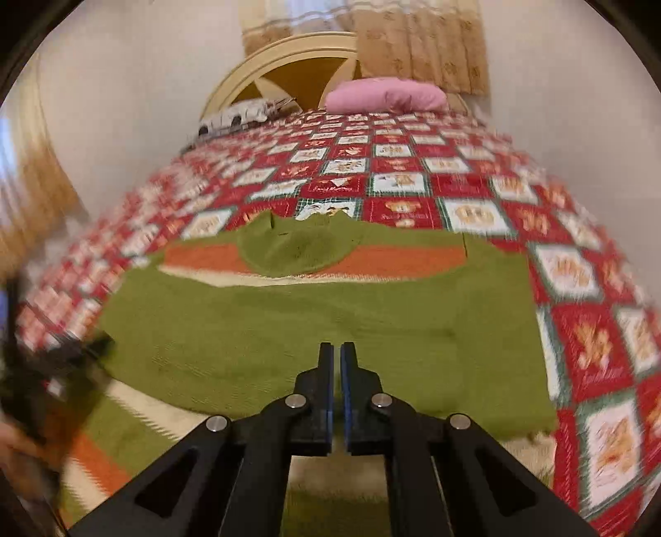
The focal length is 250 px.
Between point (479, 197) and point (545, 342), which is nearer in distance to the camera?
point (545, 342)

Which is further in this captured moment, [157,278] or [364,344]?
[157,278]

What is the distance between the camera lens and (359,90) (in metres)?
0.852

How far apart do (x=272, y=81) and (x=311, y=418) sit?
5.780 feet

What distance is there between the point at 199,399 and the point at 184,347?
0.153 ft

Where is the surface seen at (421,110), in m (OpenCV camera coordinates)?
(0.366, -0.723, 0.824)

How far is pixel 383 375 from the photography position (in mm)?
139

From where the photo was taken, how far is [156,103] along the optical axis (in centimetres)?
128.0

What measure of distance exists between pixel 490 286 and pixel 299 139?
0.668 metres

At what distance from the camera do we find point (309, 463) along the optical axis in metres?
0.109

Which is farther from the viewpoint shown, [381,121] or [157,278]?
[381,121]

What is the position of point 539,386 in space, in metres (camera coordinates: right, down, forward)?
(0.121, 0.059, 0.104)

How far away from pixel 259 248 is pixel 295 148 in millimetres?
438

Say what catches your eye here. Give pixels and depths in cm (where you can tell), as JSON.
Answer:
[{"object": "patterned pillow", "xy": [236, 116], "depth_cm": 109.0}, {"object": "pink pillow", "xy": [384, 95], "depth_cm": 81.7}, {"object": "small green sweater", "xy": [331, 322], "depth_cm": 17.6}, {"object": "cream headboard", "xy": [289, 62]}]

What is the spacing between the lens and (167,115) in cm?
135.9

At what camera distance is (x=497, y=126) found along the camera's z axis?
113.0cm

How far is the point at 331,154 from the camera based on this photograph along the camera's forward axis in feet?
1.616

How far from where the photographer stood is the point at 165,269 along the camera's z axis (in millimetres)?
257
